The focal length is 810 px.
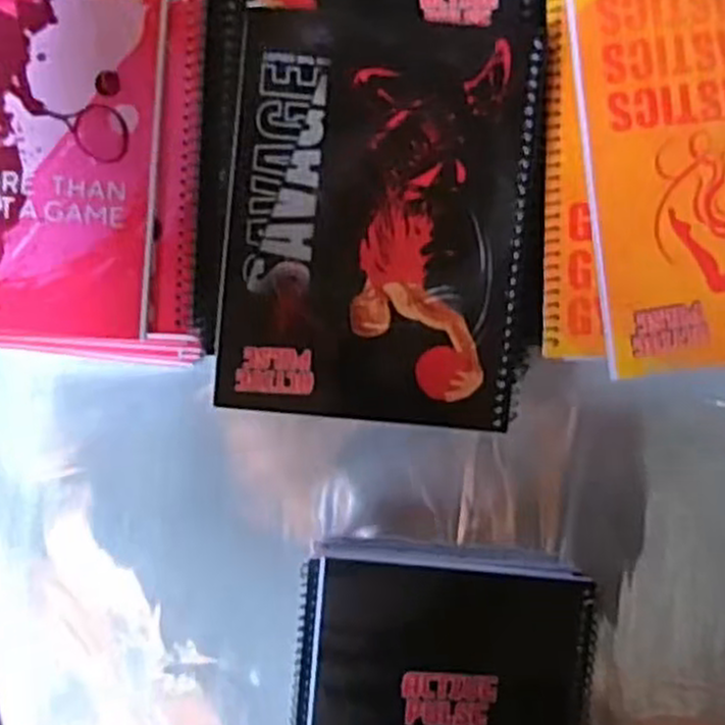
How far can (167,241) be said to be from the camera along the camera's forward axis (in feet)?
1.326

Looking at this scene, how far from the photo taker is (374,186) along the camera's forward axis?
399mm

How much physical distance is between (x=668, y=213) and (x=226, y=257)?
0.218 meters

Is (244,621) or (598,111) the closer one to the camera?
(598,111)

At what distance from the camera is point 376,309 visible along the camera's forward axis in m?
0.399

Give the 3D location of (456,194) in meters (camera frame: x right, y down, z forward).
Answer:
(0.046, -0.082, 0.401)

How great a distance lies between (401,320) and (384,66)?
12.3 cm

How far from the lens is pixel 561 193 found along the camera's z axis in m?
0.409

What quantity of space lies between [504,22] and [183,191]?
0.583ft

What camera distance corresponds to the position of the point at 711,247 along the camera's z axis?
40.2 centimetres

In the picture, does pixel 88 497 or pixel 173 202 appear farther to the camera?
pixel 88 497

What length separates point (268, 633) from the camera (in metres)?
0.465

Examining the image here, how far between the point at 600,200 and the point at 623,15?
9.0 centimetres

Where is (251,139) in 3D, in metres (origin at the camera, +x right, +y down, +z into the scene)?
(-0.055, -0.109, 0.402)

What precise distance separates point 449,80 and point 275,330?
148 mm

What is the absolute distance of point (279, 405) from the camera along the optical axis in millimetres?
400

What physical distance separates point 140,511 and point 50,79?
9.20 inches

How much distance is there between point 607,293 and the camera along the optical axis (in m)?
0.403

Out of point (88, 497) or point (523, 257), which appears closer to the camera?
point (523, 257)

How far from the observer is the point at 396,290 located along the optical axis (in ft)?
1.309

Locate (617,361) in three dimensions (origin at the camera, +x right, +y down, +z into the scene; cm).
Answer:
(12.6, 0.0, 40.0)
